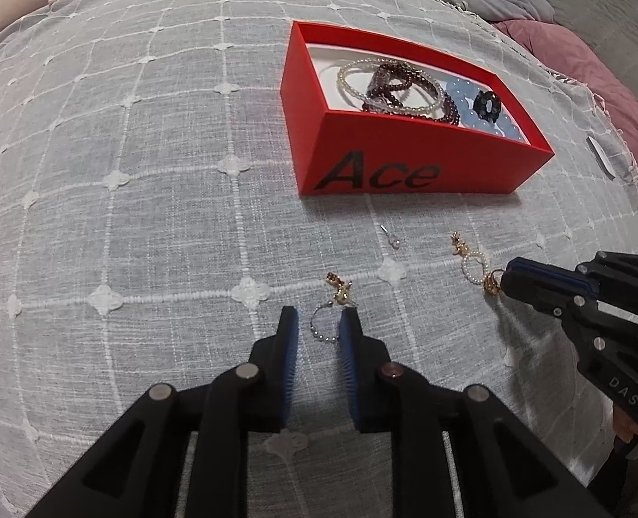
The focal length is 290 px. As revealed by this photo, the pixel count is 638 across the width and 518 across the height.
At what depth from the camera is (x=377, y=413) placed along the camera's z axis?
0.223 feet

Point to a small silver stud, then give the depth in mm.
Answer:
(392, 239), 151 mm

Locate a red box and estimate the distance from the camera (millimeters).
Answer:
(404, 170), 138 millimeters

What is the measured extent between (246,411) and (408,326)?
9.3 cm

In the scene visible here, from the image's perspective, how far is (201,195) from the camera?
135 millimetres

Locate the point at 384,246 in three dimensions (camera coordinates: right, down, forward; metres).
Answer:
(0.035, -0.007, 0.148)

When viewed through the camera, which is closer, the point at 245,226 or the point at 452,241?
the point at 245,226

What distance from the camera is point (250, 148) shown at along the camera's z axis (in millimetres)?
150

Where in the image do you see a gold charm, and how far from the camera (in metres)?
(342, 292), 0.134 metres

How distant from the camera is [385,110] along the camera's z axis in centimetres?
12.7

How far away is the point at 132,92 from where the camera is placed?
15.0 centimetres

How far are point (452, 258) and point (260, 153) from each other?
0.127 m

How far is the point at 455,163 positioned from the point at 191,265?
0.147 metres

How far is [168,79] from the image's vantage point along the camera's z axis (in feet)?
0.523

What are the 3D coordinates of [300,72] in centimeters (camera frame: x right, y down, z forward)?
(-0.9, -9.2, 11.9)

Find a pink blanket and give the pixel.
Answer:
[584, 70]

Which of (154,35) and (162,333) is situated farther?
(154,35)

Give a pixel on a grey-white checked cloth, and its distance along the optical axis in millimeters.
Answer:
(122, 232), 118 millimeters

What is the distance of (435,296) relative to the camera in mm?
144

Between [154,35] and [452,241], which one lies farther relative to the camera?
[154,35]

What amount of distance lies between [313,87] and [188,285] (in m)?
0.102

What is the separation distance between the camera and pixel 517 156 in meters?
0.138
